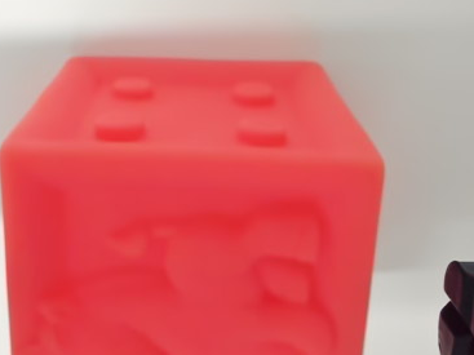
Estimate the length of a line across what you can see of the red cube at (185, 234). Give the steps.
True span ~ 5.3 cm
Endpoints: (7, 234), (375, 234)
Span in the image = 375 - 7 = 368 px
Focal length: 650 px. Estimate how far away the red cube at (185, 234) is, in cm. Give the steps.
Depth = focal length * true span / span in the image = 650 * 5.3 / 368 = 9.4 cm
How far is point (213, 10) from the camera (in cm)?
13.7
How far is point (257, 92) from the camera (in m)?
0.122
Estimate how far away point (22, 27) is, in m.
0.139
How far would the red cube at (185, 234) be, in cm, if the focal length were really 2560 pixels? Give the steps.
Depth = focal length * true span / span in the image = 2560 * 5.3 / 368 = 36.9 cm
